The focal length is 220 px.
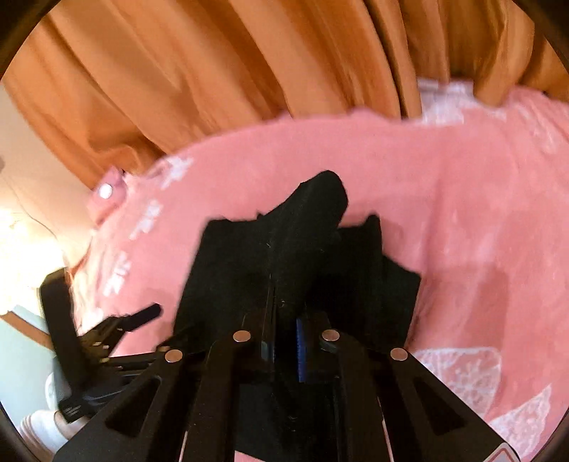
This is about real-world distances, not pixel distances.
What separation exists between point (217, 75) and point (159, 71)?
135 mm

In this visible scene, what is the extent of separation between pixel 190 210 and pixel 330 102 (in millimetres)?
346

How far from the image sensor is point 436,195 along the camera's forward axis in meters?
0.23

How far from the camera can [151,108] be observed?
14.89 inches

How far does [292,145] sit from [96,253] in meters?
0.71

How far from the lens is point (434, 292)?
174 mm

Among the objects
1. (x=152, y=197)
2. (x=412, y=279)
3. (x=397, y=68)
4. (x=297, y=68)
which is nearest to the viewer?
(x=412, y=279)

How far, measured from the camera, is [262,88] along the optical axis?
1.265ft

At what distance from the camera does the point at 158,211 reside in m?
0.47

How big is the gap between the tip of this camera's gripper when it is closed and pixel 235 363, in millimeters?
66

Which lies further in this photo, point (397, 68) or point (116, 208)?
point (116, 208)

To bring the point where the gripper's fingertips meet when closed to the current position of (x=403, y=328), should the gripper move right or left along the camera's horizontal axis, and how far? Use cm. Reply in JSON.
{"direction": "right", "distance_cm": 10.6}

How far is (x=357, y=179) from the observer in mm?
291

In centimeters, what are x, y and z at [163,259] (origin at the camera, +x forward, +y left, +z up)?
(36.5, 22.4, -3.8)

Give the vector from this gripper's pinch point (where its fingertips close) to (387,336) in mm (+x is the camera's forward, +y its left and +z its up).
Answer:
(29, -88, -47)

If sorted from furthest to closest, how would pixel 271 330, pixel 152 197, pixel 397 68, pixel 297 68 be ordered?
pixel 152 197 > pixel 297 68 > pixel 397 68 > pixel 271 330

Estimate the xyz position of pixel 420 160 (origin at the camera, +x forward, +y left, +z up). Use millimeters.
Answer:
(260, -202, 114)

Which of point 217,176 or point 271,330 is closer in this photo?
point 271,330

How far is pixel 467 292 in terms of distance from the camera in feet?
0.52

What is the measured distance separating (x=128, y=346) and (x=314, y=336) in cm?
38.3

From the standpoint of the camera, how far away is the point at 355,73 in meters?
0.29

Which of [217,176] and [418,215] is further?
[217,176]

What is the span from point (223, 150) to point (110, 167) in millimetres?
503

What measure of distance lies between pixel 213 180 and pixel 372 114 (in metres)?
0.35

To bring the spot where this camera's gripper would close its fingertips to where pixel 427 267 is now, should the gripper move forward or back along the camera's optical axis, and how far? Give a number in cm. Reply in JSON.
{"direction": "forward", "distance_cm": 6.1}

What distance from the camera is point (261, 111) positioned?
16.69 inches

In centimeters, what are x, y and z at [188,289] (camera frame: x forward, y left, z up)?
(24.6, 11.7, -6.3)
